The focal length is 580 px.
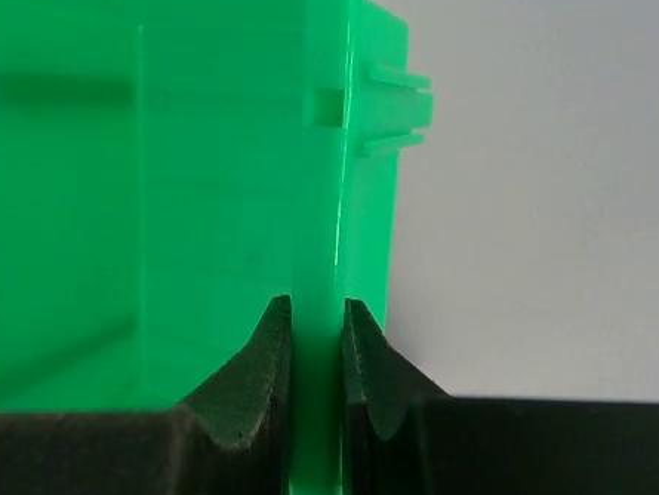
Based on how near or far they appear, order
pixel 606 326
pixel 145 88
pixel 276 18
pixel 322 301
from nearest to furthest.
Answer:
pixel 322 301
pixel 276 18
pixel 145 88
pixel 606 326

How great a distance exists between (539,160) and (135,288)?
279 millimetres

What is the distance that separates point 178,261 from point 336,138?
0.131 m

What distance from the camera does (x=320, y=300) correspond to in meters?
0.116

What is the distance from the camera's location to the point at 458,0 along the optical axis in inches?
13.84

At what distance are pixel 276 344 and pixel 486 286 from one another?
360mm

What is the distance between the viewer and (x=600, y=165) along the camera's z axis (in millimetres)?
374

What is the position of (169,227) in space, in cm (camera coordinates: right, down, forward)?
(-6.0, -0.8, 21.9)

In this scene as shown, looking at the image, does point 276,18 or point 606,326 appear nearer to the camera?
point 276,18

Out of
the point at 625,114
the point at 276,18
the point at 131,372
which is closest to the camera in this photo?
the point at 276,18

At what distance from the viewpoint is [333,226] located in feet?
0.363

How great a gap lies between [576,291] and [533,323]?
0.043 metres

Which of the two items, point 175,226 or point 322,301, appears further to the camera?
point 175,226

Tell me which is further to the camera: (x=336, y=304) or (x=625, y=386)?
(x=625, y=386)

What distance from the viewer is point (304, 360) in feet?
0.392

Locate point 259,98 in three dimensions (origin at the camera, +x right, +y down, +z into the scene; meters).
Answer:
(-0.023, -0.050, 0.194)

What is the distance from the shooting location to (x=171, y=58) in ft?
0.656

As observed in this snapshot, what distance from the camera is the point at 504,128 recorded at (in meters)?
0.384

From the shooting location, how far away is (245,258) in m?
0.213

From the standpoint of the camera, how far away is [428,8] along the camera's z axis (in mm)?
359

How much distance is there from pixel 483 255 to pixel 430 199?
0.058 metres

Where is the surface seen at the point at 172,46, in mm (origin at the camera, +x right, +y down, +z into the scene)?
(-54, -69, 197)

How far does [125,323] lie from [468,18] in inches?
10.69
